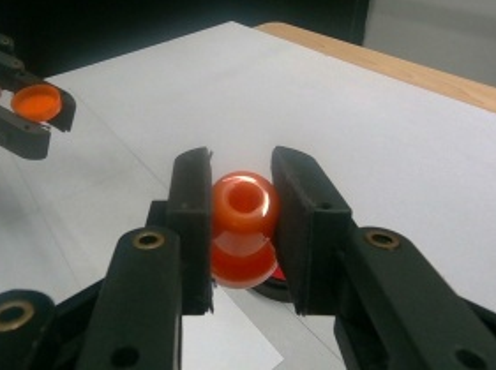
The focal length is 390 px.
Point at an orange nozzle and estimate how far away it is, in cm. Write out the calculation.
Position in the image: (36, 101)
Opposite edges: (11, 103), (60, 103)
Size in the image = 60 − 11 = 49 px
Real size ≈ 2.6 cm
Depth = focal length × real size ÷ size in the image = 390 × 2.6 ÷ 49 = 20.7 cm
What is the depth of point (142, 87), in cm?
45.9
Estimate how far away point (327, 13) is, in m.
1.281
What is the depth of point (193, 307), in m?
0.077
